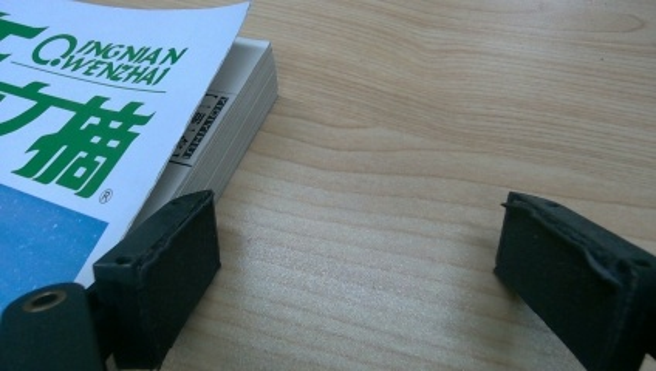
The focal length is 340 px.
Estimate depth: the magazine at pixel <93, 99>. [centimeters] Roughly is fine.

10

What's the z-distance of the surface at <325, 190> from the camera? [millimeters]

112

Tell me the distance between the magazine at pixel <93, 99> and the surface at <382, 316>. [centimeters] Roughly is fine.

11

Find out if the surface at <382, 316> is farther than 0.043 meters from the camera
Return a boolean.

true

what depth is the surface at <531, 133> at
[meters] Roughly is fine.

0.12

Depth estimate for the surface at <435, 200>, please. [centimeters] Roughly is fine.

11

